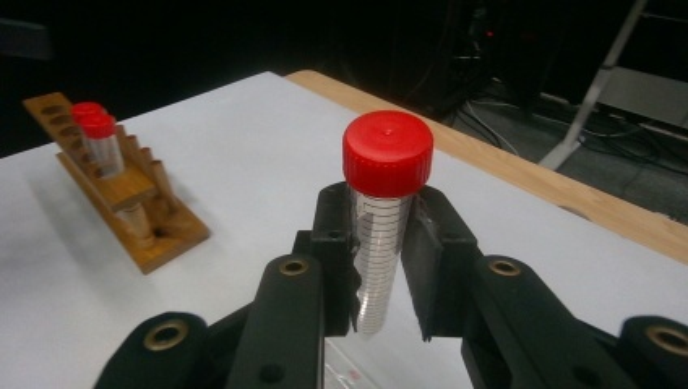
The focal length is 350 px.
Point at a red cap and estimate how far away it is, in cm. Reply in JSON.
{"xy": [388, 151], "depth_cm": 6.5}
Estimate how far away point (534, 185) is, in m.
0.452
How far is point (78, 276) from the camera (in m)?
0.313
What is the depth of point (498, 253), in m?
0.343
